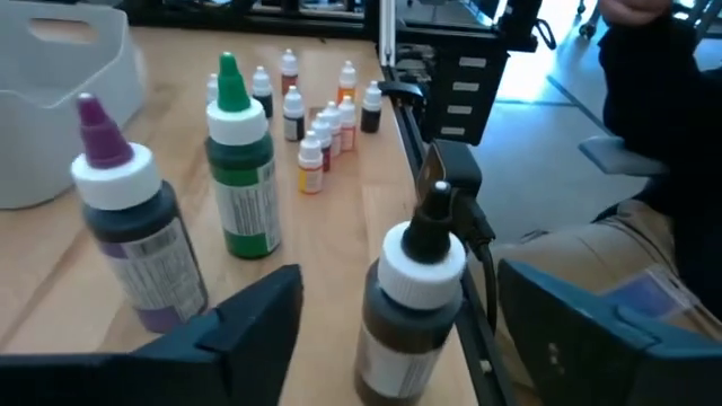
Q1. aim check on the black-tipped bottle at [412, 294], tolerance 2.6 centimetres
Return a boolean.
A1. True

